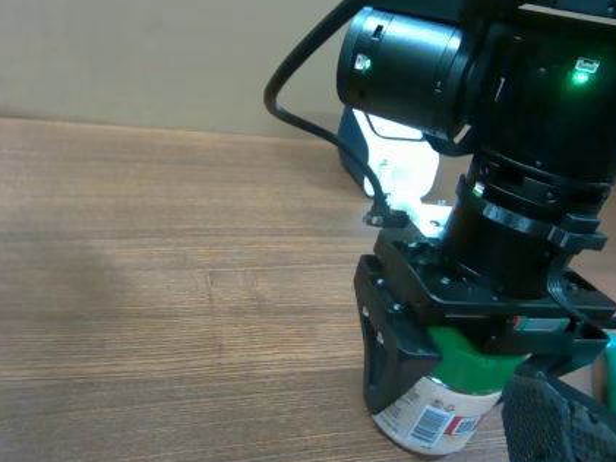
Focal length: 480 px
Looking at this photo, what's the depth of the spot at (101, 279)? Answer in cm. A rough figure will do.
34
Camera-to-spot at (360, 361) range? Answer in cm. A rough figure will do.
33
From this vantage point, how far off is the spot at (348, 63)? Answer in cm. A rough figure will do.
23
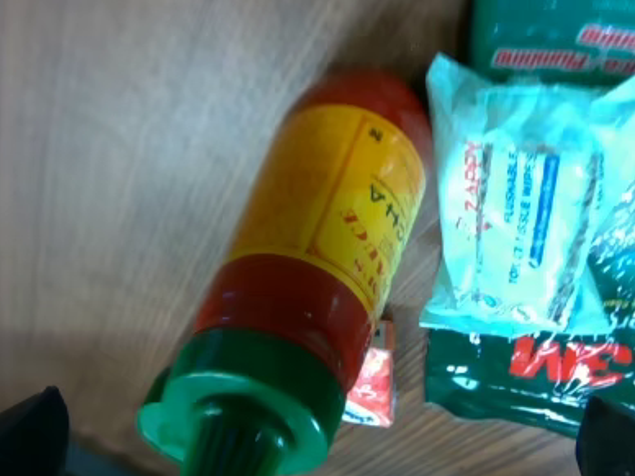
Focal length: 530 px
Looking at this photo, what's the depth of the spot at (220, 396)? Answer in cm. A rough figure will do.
11
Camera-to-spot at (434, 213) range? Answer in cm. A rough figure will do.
25
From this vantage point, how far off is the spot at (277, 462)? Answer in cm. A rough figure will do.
12
